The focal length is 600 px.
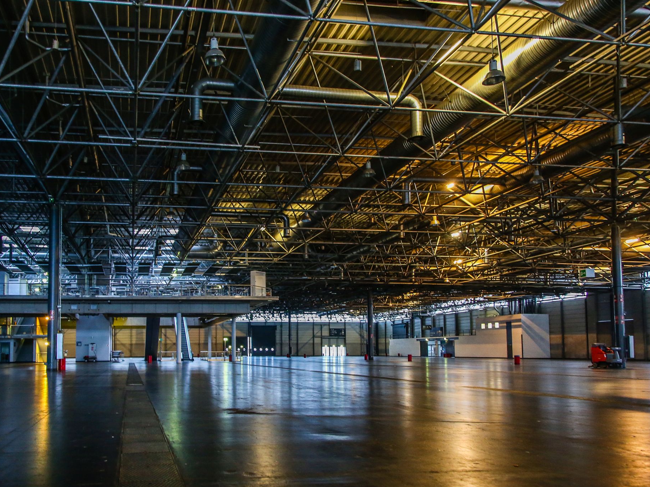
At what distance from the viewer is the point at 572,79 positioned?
21337mm

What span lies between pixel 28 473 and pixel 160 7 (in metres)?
9.86

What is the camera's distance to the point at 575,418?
11439 millimetres

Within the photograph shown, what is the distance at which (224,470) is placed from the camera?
6.70 meters

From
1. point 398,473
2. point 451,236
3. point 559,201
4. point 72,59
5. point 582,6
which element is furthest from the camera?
point 451,236

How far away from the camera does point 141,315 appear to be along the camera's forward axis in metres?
56.2

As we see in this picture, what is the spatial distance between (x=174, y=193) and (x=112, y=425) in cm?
1801

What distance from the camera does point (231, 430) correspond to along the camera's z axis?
9.75m

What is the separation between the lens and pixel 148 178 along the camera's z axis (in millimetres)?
31816

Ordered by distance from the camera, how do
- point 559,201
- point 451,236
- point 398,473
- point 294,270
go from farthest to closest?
1. point 294,270
2. point 451,236
3. point 559,201
4. point 398,473

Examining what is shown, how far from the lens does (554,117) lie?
1948cm

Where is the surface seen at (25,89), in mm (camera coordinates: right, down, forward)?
(-8676, -4486, 17546)

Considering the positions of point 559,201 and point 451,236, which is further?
point 451,236

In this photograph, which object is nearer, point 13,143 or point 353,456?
point 353,456

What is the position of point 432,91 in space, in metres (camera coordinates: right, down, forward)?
(4.06, -5.75, 22.52)

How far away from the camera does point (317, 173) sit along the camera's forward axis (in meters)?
26.4

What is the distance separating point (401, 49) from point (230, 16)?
5.62 m

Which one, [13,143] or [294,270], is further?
[294,270]

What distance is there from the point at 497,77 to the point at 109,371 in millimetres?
28321

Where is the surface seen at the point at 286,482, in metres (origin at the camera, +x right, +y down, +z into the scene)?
(-0.40, 2.44, 6.12)

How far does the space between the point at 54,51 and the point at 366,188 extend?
45.3ft

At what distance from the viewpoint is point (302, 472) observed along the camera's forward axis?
6585 millimetres

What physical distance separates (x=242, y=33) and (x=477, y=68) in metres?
9.70
